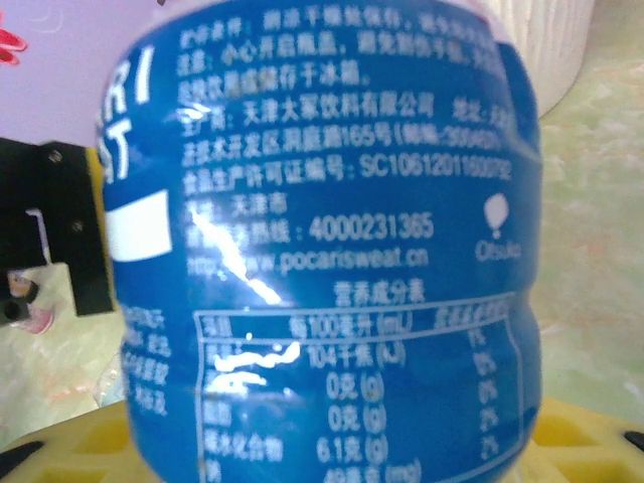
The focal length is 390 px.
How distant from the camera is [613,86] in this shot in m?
0.316

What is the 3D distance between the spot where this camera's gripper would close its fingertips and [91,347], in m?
0.407

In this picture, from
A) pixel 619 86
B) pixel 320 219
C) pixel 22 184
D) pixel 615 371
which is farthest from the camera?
pixel 619 86

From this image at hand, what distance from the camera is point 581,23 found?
0.286m

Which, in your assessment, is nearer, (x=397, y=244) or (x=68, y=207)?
(x=397, y=244)

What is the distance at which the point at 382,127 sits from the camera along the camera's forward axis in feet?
0.176

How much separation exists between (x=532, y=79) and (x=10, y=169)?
1.036ft

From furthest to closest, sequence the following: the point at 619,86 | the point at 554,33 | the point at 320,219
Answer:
the point at 619,86 → the point at 554,33 → the point at 320,219

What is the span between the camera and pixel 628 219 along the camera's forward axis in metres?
0.258

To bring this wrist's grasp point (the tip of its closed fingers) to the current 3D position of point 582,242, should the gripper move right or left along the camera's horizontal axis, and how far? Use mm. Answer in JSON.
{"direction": "right", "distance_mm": 173}

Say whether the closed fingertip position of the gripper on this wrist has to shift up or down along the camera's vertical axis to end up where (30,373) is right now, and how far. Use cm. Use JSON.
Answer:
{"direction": "down", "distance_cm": 10.8}

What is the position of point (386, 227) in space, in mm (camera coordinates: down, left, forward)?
(-2, -8, 54)

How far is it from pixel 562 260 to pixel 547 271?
13mm

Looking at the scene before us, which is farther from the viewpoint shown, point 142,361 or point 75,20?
point 75,20

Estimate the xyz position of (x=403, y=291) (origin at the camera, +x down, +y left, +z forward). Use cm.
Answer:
(0.7, -1.1, 5.4)

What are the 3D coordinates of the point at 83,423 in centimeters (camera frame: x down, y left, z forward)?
(3.3, 4.4, 7.0)

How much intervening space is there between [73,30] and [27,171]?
0.593m

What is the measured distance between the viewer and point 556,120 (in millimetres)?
321

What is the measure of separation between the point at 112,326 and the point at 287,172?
1.416 ft

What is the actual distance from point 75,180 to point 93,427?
0.082 m

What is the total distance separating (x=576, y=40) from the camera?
0.292 metres

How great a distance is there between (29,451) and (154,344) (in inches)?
1.12

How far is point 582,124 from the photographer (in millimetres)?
309

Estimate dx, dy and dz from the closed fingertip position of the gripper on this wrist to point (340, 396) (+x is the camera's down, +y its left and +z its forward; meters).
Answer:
(-0.016, 0.000, -0.042)

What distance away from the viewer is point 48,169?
0.390ft

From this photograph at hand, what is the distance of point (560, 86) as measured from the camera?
12.28 inches

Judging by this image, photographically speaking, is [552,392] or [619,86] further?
[619,86]
